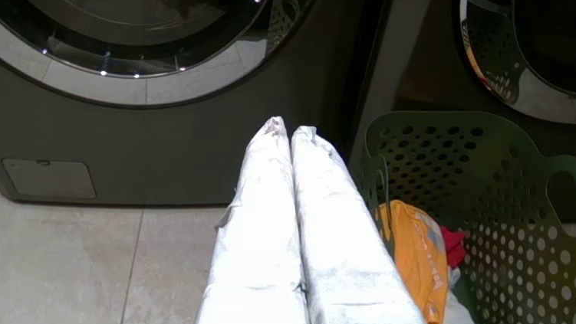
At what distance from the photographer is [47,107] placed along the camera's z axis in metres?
0.751

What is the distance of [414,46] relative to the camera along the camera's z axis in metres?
0.728

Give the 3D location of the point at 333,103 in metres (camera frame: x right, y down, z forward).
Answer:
(0.072, -0.097, 0.838)

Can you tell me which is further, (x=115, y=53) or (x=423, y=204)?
(x=423, y=204)

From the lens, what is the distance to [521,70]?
0.735m

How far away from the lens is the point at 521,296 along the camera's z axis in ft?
2.468

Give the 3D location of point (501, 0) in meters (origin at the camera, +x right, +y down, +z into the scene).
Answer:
(0.269, -0.205, 0.660)

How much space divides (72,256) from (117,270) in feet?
0.298

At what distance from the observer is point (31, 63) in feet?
2.234

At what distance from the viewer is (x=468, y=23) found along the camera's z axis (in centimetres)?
68.4

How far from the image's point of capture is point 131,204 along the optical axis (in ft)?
3.155

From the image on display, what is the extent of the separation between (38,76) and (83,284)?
1.225 ft

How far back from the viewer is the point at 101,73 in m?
0.703

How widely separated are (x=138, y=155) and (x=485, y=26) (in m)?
0.570

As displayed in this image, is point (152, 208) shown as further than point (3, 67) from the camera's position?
Yes

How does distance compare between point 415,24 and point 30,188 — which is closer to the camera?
point 415,24

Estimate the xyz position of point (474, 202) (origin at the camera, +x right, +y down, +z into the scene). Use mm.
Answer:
(321, 70, 894)

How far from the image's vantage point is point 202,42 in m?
0.707

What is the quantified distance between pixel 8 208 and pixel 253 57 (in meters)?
0.596

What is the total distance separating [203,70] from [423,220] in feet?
1.427

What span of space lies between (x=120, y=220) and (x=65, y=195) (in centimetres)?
11.3
